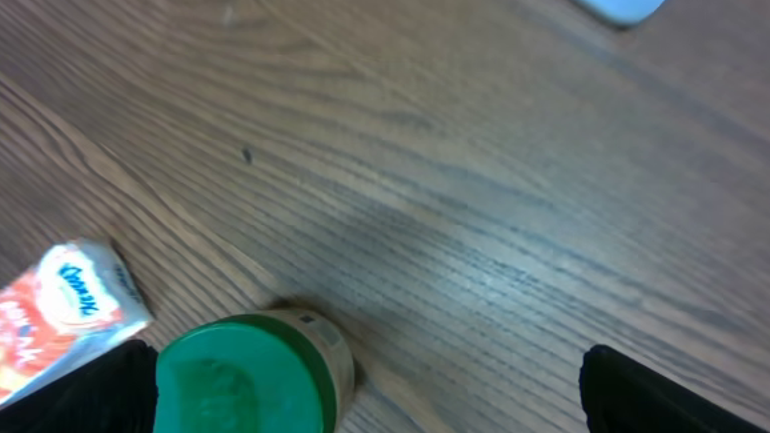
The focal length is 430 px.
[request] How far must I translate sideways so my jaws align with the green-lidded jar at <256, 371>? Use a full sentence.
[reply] Measured left/right from the fingertips, the green-lidded jar at <256, 371> sits 40 millimeters left.
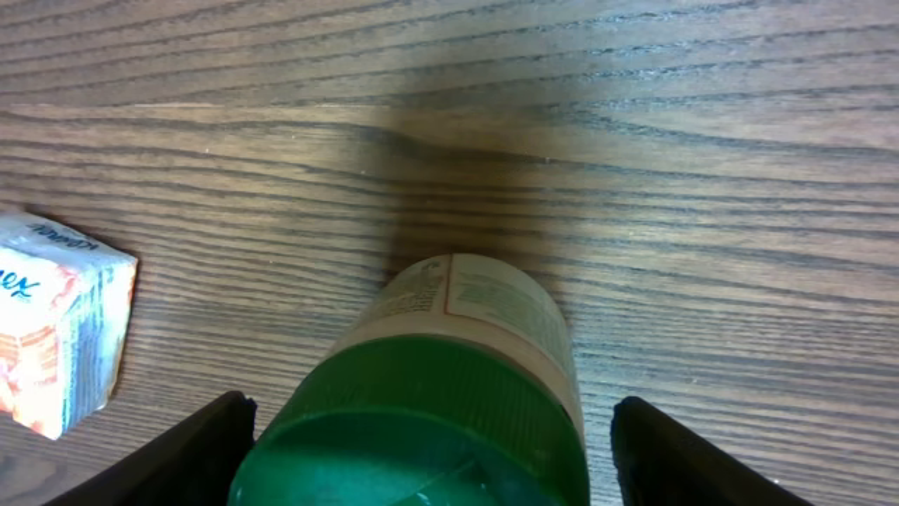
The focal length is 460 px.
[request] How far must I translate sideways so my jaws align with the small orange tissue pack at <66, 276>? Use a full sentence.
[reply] Measured left/right from the fingertips, the small orange tissue pack at <66, 276> sits 127 millimeters left.
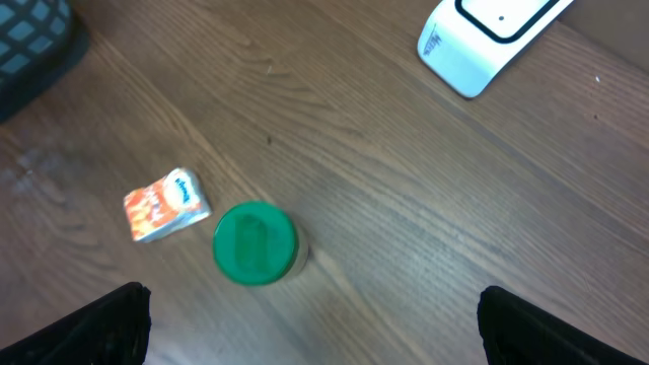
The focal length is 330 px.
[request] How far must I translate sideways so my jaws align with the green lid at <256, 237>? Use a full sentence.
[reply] Measured left/right from the fingertips, the green lid at <256, 237> sits 51 millimeters left.
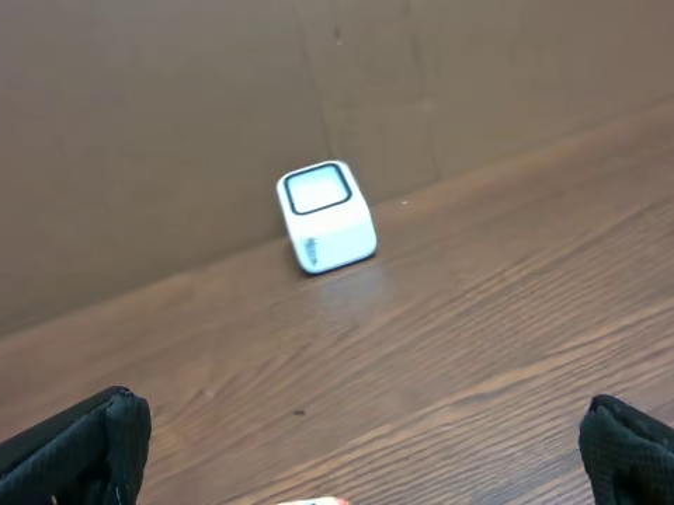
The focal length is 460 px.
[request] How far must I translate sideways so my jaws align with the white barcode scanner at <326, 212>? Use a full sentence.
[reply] Measured left/right from the fingertips, the white barcode scanner at <326, 212> sits 38 millimeters left.
